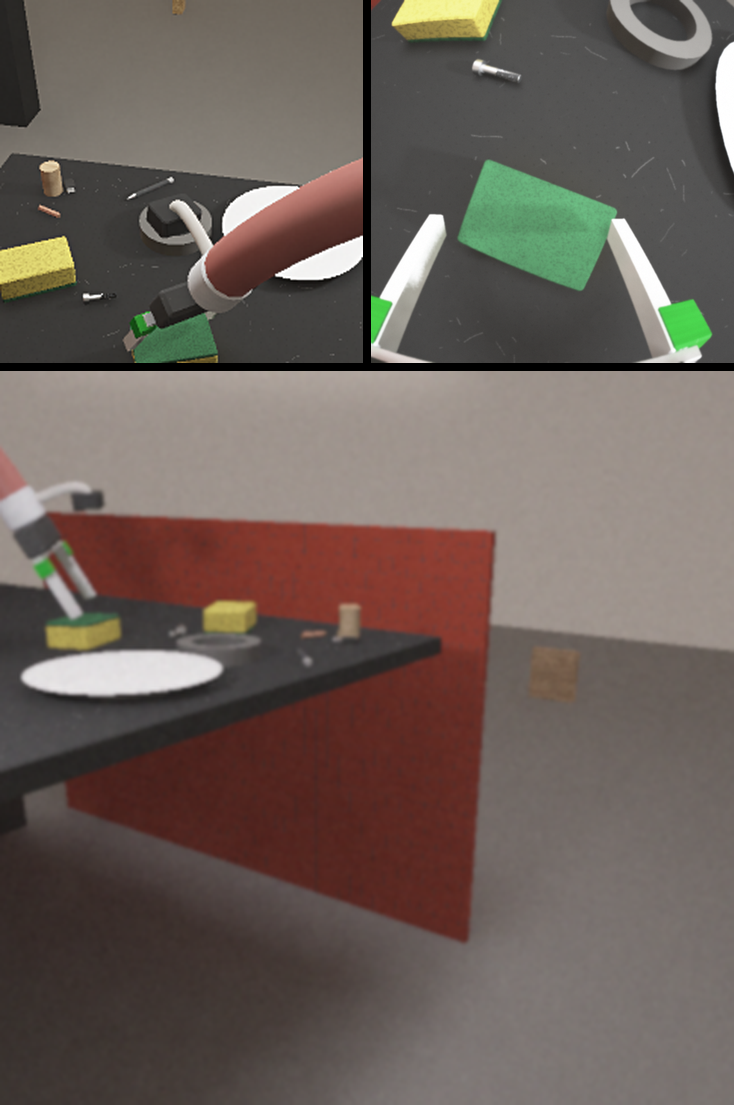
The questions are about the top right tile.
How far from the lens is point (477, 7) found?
0.529 feet

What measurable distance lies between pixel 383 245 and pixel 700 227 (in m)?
0.32

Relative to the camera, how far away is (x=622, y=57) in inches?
7.79

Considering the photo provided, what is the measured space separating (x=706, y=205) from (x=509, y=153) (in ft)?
0.62

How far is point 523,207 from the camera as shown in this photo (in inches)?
6.14

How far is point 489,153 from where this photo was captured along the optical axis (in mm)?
195

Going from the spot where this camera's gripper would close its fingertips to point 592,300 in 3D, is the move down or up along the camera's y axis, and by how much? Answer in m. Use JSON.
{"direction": "down", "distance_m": 0.078}

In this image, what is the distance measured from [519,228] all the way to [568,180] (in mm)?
62

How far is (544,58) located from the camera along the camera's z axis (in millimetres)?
199

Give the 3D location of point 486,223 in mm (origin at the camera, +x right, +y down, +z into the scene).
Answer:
(-46, 29, 156)

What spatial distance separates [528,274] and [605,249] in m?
0.07

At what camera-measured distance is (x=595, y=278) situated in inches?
7.47

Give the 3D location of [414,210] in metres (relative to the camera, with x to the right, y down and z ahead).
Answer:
(-0.131, 0.027, 0.194)

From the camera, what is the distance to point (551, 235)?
0.508ft

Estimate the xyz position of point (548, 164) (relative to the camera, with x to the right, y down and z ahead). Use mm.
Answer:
(-3, -14, 194)

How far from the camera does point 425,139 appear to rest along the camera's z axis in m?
0.20

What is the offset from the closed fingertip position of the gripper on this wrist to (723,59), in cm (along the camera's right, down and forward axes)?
(20.0, -15.6, 4.1)

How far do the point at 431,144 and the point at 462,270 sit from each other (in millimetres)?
121

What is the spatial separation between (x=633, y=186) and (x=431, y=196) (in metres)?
0.18

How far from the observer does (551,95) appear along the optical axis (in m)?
0.20
